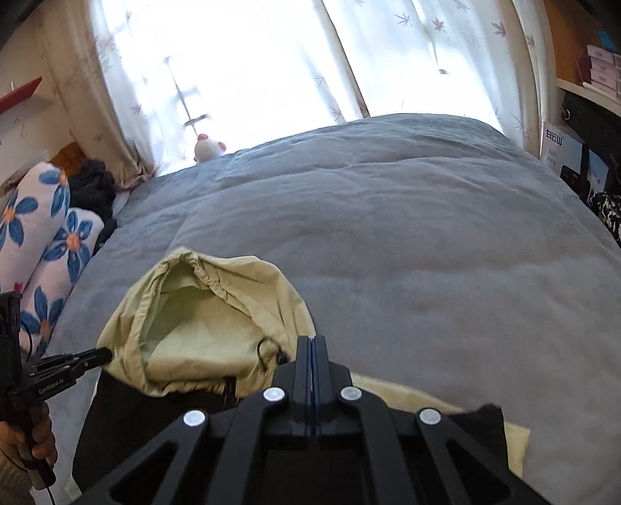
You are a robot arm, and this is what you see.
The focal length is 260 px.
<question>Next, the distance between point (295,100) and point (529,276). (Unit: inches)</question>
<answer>Point (295,100) and point (529,276) sit about 38.9in from each other.</answer>
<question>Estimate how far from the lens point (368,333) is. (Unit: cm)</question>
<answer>The distance between the lens and point (368,333) is 28.3cm.</answer>
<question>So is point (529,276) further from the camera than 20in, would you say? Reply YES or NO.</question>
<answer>NO</answer>
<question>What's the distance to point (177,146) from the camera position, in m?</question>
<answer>The z-distance from the camera to point (177,146) is 1.109m.</answer>
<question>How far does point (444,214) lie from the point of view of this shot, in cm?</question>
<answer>The estimated depth of point (444,214) from the camera is 39.2cm.</answer>
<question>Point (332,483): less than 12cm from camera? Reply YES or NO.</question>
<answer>NO</answer>
